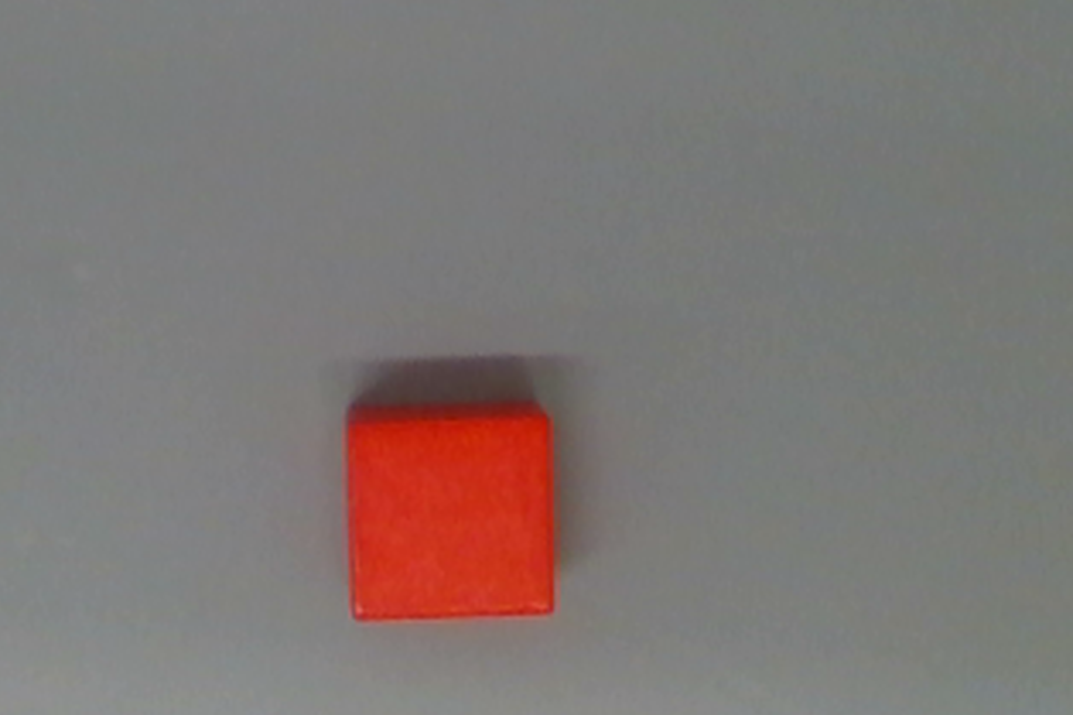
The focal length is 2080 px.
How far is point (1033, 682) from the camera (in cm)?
47.8
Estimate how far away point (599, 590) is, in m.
0.474
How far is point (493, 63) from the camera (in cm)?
46.8
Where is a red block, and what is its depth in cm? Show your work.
Location: (452, 480)
Edge pixels: (448, 409), (454, 617)
Size in the image = √((454 − 448)² + (617 − 409)²) = 208 px
Real size ≈ 4.5 cm
Depth = focal length × real size / size in the image = 2080 × 4.5 / 208 = 45.0 cm
